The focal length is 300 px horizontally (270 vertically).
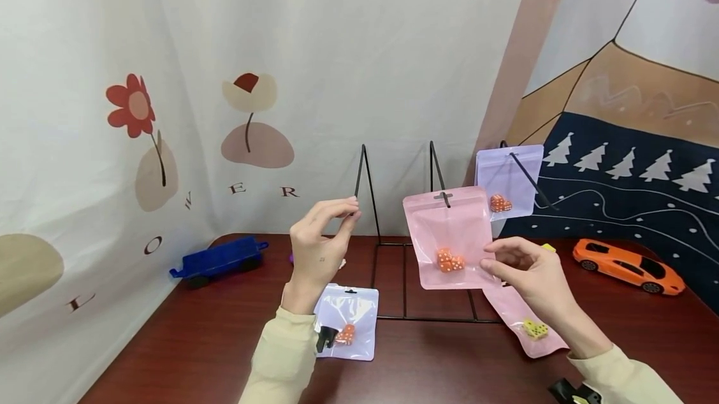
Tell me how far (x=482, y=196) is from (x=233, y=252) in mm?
527

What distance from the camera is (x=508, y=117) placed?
0.505 metres

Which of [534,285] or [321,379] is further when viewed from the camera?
[321,379]

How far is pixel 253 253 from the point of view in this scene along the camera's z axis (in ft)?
2.143

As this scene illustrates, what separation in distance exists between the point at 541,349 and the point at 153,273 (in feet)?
2.195

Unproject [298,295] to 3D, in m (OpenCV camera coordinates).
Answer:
(-0.072, 0.123, 0.357)

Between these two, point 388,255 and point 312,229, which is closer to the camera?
point 312,229

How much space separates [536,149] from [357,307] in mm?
422

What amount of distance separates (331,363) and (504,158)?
1.477 ft

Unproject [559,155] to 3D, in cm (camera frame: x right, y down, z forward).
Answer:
(37.8, -9.7, 54.9)

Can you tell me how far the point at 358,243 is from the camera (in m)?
0.708

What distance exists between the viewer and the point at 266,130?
0.586m

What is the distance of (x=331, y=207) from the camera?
35.0 centimetres

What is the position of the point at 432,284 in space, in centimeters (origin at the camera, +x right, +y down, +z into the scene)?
(10.1, 12.7, 40.9)

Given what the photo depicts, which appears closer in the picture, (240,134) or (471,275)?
(471,275)

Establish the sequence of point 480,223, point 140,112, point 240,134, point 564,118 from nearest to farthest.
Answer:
point 480,223 → point 140,112 → point 564,118 → point 240,134

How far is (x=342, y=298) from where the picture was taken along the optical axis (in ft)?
1.823

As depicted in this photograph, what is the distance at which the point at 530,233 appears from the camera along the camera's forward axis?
26.22 inches

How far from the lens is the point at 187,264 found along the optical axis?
64.1cm

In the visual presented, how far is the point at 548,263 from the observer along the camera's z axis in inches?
13.36

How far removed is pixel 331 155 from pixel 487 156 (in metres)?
0.291

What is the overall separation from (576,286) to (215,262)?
71.9cm

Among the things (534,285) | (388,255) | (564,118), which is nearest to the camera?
(534,285)
